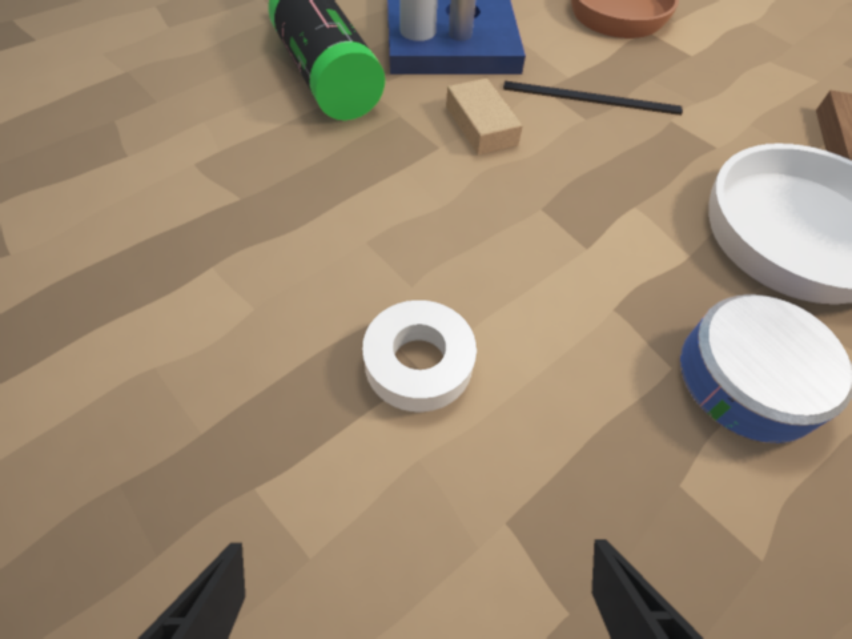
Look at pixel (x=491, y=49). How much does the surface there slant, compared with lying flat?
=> 2 degrees.
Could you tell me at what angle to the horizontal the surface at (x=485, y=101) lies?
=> 0 degrees.
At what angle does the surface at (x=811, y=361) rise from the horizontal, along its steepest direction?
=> 0 degrees.
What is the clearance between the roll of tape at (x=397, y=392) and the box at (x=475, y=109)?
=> 16 cm.
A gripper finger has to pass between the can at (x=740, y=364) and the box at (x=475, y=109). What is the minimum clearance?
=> 20 cm.
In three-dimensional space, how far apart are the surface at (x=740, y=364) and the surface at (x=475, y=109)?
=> 27 cm.
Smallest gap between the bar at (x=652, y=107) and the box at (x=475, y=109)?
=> 2 cm.
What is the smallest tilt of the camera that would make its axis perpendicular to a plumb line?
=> 56 degrees.
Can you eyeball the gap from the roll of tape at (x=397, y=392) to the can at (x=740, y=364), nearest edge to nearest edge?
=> 13 cm.
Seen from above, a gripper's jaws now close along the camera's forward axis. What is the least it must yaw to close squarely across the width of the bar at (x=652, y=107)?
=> 11 degrees.
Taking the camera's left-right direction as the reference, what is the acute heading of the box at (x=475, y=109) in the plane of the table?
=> 69 degrees.
